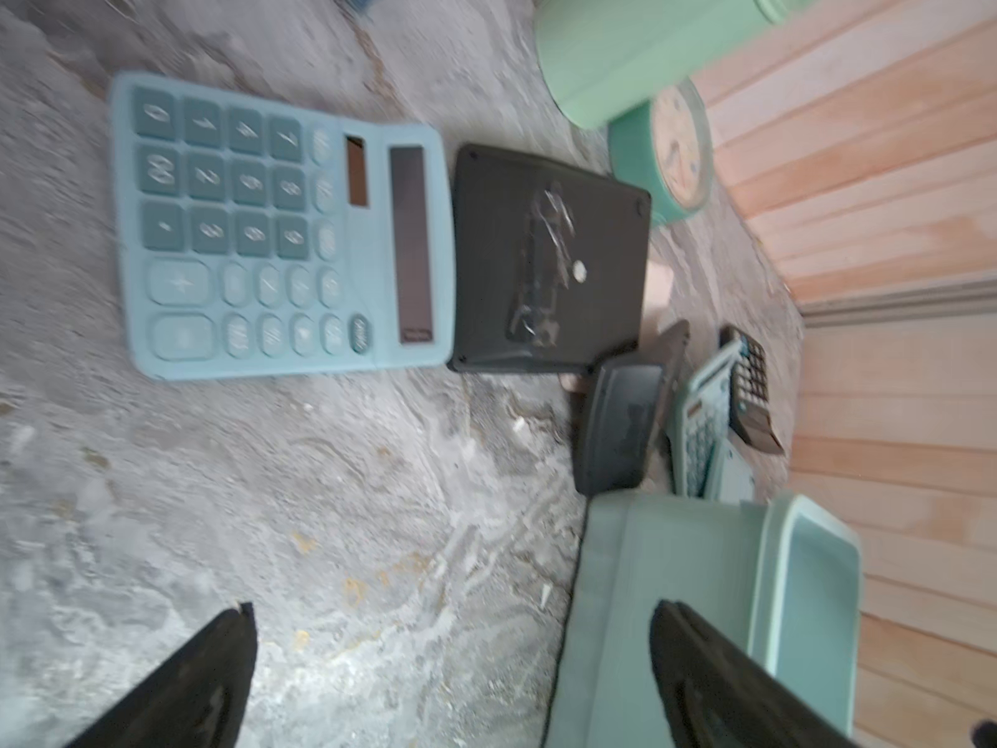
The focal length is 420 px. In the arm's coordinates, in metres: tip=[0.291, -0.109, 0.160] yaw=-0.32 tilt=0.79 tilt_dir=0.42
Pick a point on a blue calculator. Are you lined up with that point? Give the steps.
Blue calculator: at (286, 237)
Where the gripper would land if it went straight down: (278, 497)
Gap right in the image ≈ -0.004 m
Gap up in the image ≈ 0.116 m
Image right, in the arm's axes = (cos(yaw), sin(yaw)) = (cos(-0.32), sin(-0.32)) = (0.949, -0.315)
Image up, in the arm's axes = (-sin(yaw), cos(yaw)) = (0.315, 0.949)
Move = gap right × image right + gap up × image up = -0.004 × (0.949, -0.315) + 0.116 × (0.315, 0.949) = (0.033, 0.111) m
New position = tip + move = (0.291, -0.109) + (0.033, 0.111) = (0.324, 0.002) m
Distance to move = √(0.033² + 0.111²) = 0.116 m
Lined up (within 0.02 m)? 0.116 ≥ 0.02, so no
